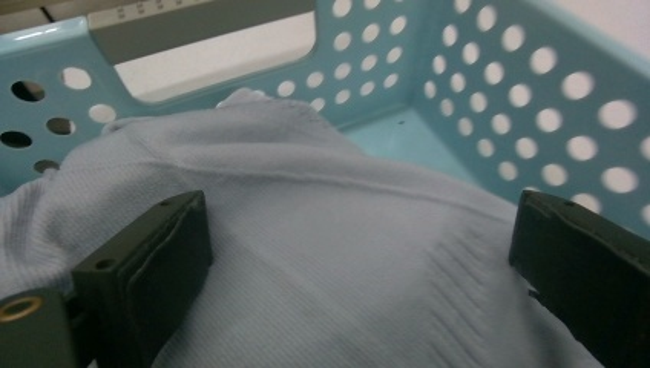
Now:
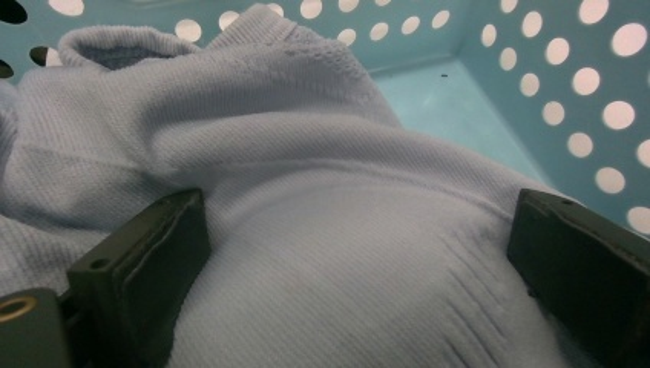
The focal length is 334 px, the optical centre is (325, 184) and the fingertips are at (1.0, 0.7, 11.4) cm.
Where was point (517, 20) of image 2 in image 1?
[447, 77]
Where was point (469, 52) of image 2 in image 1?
[419, 101]
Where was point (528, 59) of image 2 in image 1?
[460, 105]
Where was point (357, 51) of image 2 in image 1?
[327, 113]
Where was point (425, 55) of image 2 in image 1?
[383, 108]
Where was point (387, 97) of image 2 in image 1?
[356, 143]
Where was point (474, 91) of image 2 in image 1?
[427, 131]
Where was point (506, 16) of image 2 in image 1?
[440, 74]
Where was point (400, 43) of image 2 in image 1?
[361, 103]
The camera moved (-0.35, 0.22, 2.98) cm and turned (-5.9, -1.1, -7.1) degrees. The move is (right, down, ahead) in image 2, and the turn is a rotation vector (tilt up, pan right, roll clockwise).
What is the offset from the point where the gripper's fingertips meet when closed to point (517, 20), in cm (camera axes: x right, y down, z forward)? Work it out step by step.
Match in image 1: (447, 77)
Lens distortion: small
Without the rotation = (447, 77) rotated by (5.9, 1.1, 7.1) degrees = (474, 54)
Disparity in x = 474 - 517 = -43 px
Pixels from centre = 474 - 325 = 149 px
Depth = (focal length * move right - pixels from centre * move ahead) / disparity = (334 * (-0.35) - 149 * 2.98) / (-43) = (-116.9 - 444.02) / (-43) = -560.92 / (-43) = 13.0 cm
Right of the camera = (x - centre x) * depth / focal length = (517 - 325) * 13.0 / 334 = 7.5 cm
Down from the camera = (y - centre y) * depth / focal length = (20 - 184) * 13.0 / 334 = -6.4 cm
From the fingertips = (right, down, depth) - fingertips = (7.5, -6.4, 13.0) - (1.0, 0.7, 11.4) = (6.5, -7.1, 1.6) cm
If I closed now, would that point be between the fingertips? no
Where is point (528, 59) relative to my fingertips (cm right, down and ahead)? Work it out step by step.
Match in image 1: (460, 105)
Lens distortion: small
Without the rotation = (460, 105) rotated by (5.9, 1.1, 7.1) degrees = (483, 86)
Disparity in x = 483 - 528 = -45 px
Pixels from centre = 483 - 325 = 158 px
Depth = (focal length * move right - pixels from centre * move ahead) / disparity = (334 * (-0.35) - 158 * 2.98) / (-45) = (-116.9 - 470.84) / (-45) = -587.74 / (-45) = 13.1 cm
Right of the camera: about 8.1 cm
Down from the camera: about -5.0 cm
From the fingertips = (right, down, depth) - fingertips = (8.1, -5.0, 13.1) - (1.0, 0.7, 11.4) = (7.1, -5.7, 1.7) cm
If I closed now, would that point be between the fingertips? no
